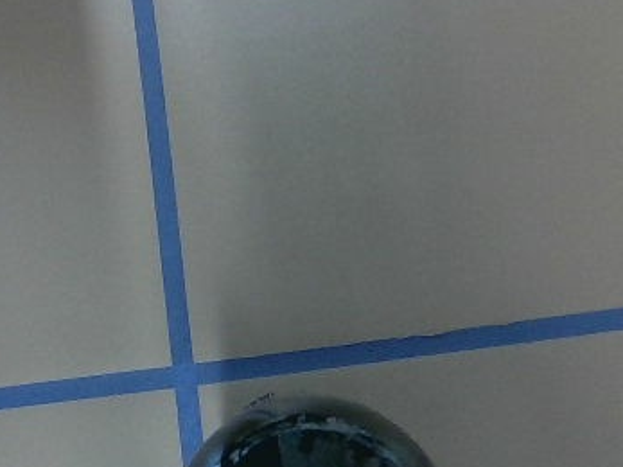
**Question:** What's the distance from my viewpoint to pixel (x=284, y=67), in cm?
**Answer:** 39

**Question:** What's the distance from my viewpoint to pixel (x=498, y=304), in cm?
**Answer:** 38

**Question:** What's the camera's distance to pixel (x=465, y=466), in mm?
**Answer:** 367

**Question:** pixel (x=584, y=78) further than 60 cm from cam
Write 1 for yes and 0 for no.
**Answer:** 0

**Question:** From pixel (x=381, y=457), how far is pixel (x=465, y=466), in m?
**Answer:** 0.19

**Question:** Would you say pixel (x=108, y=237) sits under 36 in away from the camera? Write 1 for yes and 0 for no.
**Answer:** 1

